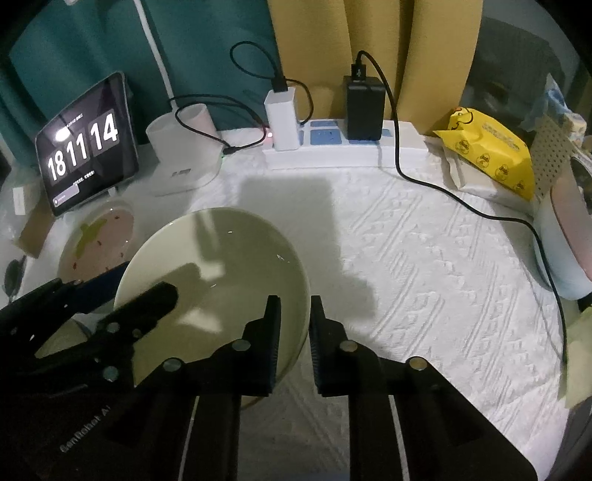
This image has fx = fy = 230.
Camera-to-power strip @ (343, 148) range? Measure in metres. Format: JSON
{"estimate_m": 0.222}
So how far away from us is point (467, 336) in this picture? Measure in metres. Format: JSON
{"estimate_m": 0.125}
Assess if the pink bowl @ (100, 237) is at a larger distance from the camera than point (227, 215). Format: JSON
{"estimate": true}
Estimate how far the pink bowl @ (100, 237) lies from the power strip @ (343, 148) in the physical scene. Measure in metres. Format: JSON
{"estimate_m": 0.287}
